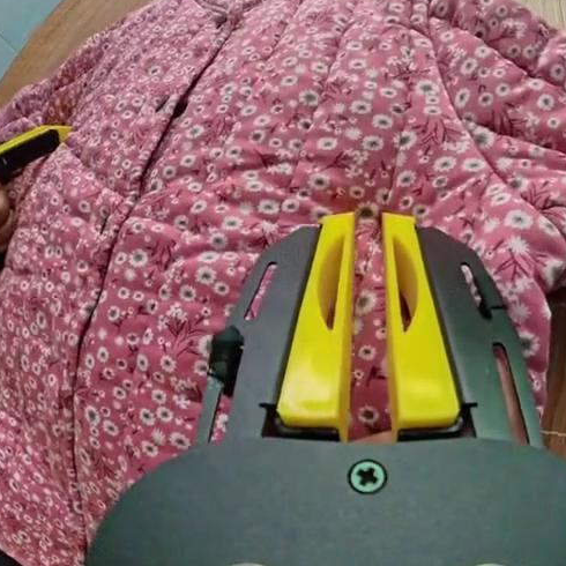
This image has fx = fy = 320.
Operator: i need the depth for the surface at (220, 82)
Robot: 0.213 metres.
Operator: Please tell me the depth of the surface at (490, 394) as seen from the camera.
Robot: 0.057 metres.
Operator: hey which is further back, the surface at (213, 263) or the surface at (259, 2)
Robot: The surface at (259, 2).
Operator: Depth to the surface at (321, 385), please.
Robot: 0.070 metres.
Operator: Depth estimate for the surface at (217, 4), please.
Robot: 0.254 metres.
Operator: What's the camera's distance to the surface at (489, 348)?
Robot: 0.065 metres.
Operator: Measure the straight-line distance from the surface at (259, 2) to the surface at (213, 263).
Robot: 0.258 metres.
